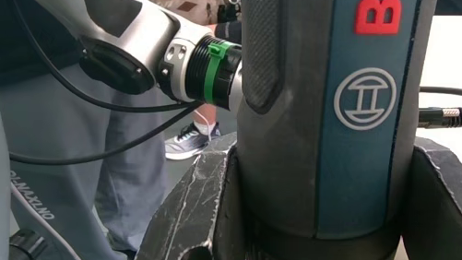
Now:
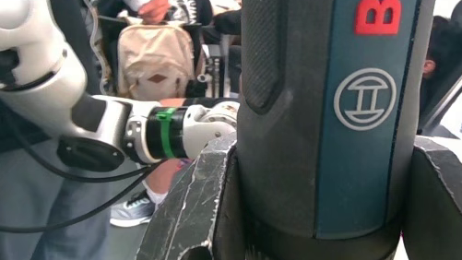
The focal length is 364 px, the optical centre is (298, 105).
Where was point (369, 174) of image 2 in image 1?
on the gripper
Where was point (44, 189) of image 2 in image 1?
[96, 113]
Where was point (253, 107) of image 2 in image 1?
on the gripper
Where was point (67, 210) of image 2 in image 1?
[122, 137]
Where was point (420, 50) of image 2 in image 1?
on the gripper
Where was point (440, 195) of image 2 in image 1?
on the gripper
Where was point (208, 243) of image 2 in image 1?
on the gripper
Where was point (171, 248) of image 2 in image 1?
on the gripper
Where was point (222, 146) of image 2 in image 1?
on the gripper
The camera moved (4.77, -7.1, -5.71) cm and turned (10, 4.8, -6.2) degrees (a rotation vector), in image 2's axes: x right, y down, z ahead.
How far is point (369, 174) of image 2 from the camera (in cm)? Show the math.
In image 1: it moves with the camera, so can't triangulate
Depth ≈ 6.8 cm
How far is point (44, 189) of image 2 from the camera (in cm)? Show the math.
In image 1: (96, 113)
Lens distortion: too large to triangulate
Depth ≈ 63.6 cm
